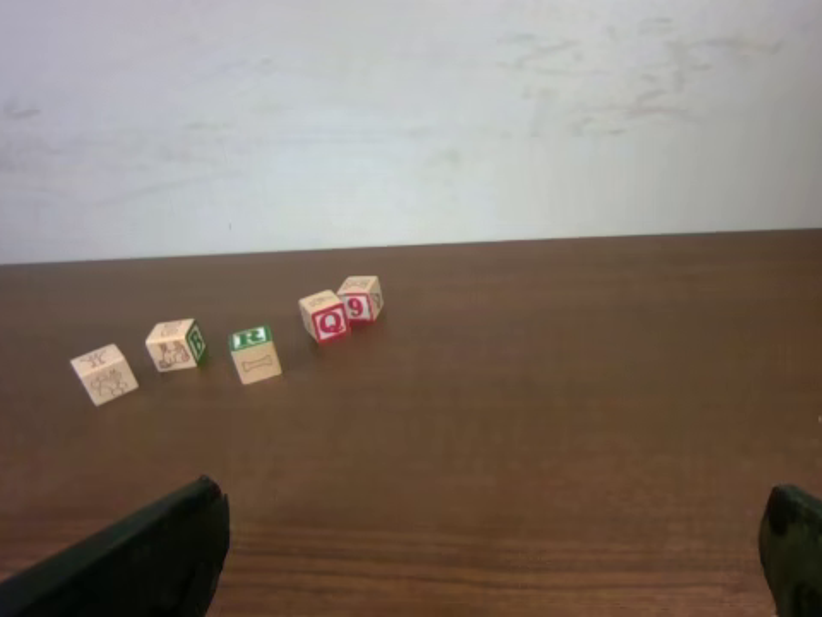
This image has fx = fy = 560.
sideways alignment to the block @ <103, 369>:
28.8 cm left.
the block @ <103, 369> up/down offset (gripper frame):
14.0 cm down.
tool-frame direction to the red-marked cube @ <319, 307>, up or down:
Down.
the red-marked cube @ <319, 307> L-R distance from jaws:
14.5 cm left.
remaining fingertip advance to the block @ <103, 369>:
27.7 cm.
